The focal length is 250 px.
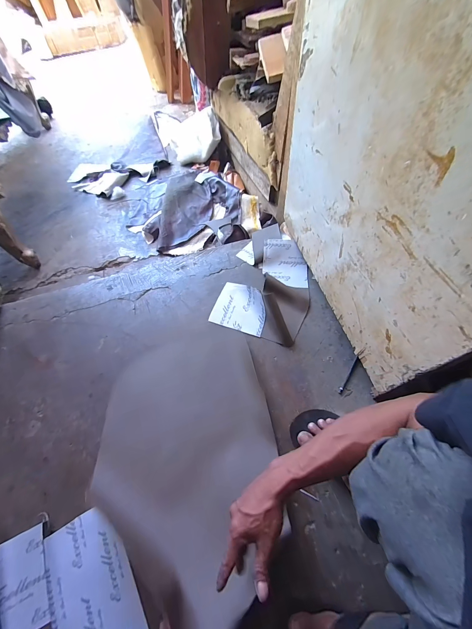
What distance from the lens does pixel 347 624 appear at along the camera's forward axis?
44.1 cm

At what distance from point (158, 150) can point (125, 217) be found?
0.489m

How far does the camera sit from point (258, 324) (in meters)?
0.707

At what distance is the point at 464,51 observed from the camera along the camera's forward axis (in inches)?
9.40

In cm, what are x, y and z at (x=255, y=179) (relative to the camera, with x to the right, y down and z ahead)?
(7.9, -55.5, 102.7)

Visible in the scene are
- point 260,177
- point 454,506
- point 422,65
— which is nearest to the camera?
point 454,506

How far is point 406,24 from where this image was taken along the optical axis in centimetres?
28.3

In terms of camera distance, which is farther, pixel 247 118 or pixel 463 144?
pixel 247 118

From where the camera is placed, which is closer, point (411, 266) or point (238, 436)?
point (411, 266)

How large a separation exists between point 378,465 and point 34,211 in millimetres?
1566

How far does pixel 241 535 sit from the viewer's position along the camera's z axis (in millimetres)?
367

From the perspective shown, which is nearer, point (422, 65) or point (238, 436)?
point (422, 65)

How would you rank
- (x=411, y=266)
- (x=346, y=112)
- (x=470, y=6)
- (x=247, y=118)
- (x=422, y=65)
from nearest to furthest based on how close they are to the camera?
1. (x=470, y=6)
2. (x=422, y=65)
3. (x=411, y=266)
4. (x=346, y=112)
5. (x=247, y=118)

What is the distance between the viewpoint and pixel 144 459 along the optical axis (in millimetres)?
547

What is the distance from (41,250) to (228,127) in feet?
3.132

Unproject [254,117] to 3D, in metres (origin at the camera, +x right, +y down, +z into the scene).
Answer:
(0.063, -0.661, 0.837)

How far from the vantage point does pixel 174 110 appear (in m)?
1.587

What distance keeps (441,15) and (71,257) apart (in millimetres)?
1196

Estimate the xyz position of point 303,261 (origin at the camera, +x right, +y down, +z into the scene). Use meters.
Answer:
(0.211, -0.165, 0.777)

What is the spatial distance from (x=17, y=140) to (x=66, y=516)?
2048 mm

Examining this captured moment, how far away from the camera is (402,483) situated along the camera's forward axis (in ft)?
0.619

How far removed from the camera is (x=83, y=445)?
591 millimetres

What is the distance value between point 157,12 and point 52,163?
985 mm
